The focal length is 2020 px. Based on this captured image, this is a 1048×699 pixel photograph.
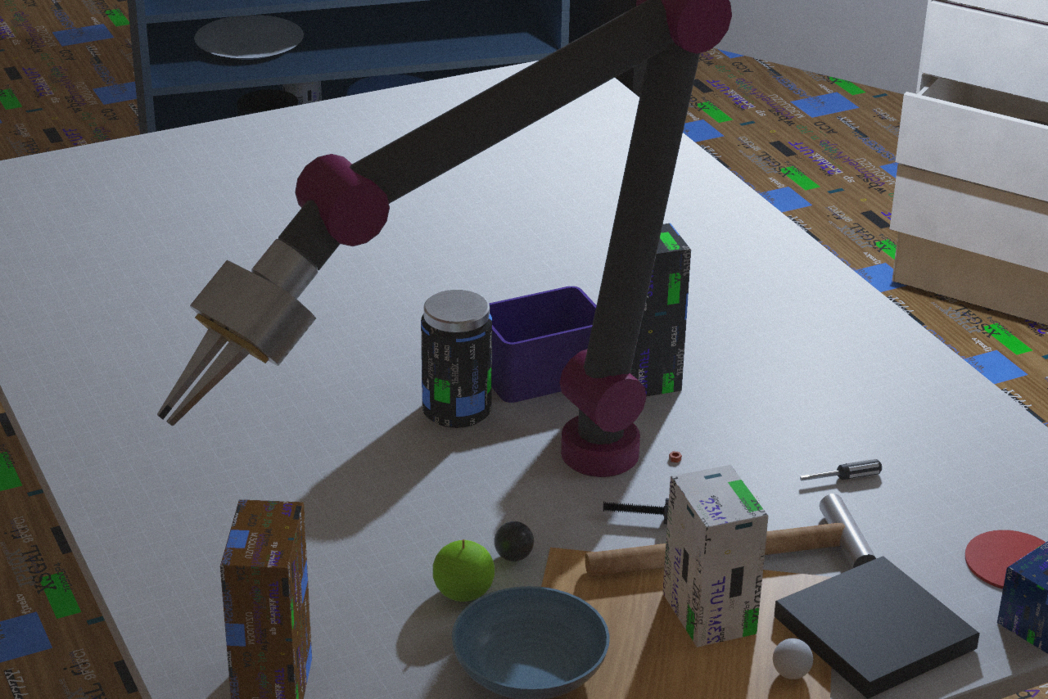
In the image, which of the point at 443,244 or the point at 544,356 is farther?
the point at 443,244

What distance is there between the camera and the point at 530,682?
78.12 inches

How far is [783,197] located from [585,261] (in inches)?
62.12

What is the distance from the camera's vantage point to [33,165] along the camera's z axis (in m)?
2.923

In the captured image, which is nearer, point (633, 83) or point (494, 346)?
point (494, 346)

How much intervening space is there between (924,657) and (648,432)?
0.492 meters

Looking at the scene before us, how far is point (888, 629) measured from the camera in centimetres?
203.2

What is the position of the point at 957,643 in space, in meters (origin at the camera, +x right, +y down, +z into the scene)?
(0.434, 0.294, 2.017)

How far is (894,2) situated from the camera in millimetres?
4555

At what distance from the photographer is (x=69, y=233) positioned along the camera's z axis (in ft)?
9.030

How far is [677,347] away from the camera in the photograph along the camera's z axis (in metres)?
2.406

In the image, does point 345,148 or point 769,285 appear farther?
point 345,148

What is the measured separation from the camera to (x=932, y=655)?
200.3cm

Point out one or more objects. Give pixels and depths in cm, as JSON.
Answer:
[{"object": "screwdriver", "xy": [851, 471], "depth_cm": 228.1}, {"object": "box", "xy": [714, 555], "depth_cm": 198.0}]

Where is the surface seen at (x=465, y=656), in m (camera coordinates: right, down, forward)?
(-0.058, 0.303, 1.991)

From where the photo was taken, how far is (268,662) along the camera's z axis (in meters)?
1.888

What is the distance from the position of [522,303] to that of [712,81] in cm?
233.9

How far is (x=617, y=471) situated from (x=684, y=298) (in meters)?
0.232
